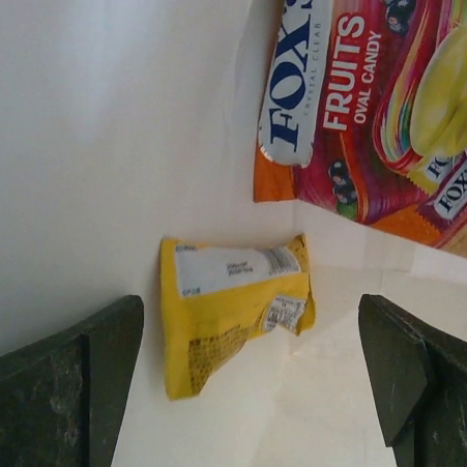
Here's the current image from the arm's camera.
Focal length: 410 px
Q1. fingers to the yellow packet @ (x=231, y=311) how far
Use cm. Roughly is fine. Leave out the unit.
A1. 4

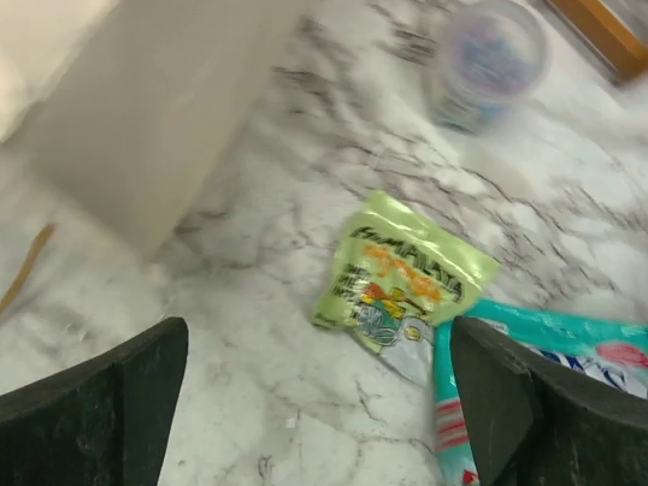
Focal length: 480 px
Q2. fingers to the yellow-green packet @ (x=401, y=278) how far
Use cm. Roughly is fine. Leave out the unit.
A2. 14

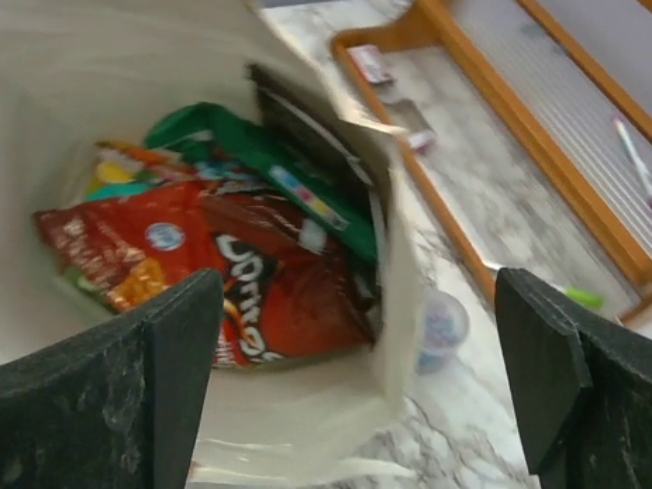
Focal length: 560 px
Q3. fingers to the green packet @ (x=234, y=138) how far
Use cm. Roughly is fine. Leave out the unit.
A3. 23

